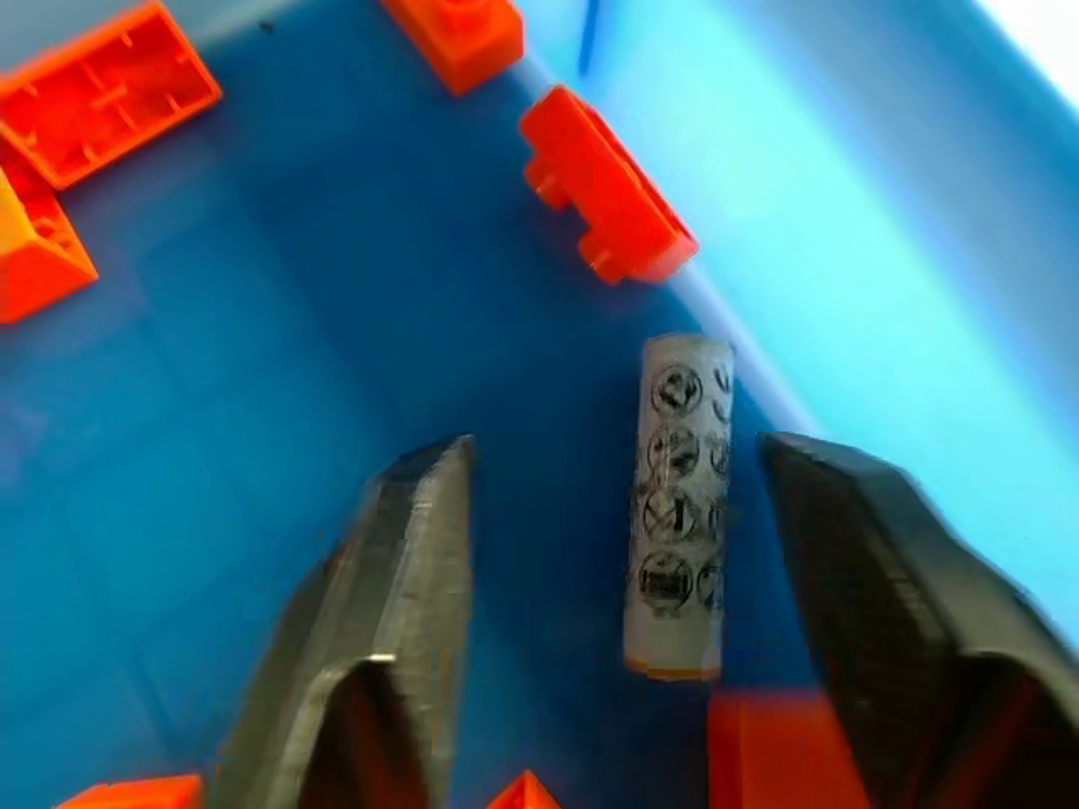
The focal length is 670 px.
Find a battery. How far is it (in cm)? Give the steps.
Location: (687, 380)
Endpoints: (670, 679), (686, 333)
Apparent size = √((686 − 670)² + (679 − 333)²) = 346 px
True size ≈ 5.0 cm
Distance = focal length × true size ÷ apparent size = 670 × 5.0 ÷ 346 = 9.7 cm
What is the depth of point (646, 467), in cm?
10.0
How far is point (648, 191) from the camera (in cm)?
10.4
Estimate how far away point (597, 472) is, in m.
0.106
